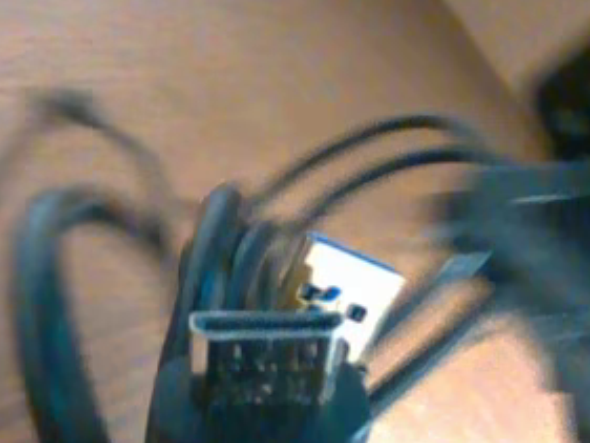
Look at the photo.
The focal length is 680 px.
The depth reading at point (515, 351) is 55 centimetres.
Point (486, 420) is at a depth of 48 centimetres.
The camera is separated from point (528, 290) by 16 centimetres.
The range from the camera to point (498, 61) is 89 centimetres.
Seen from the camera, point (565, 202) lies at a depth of 16 centimetres.
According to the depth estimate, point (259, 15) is 57 centimetres from the camera.
